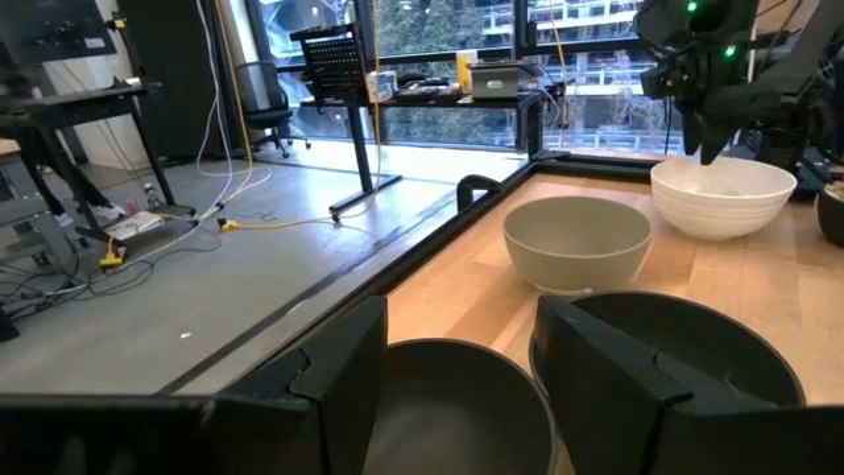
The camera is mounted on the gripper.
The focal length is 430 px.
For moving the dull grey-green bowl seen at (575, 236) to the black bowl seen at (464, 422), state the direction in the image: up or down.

down

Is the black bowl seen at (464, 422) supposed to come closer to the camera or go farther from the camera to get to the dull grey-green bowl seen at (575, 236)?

farther

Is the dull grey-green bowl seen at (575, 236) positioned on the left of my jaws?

no

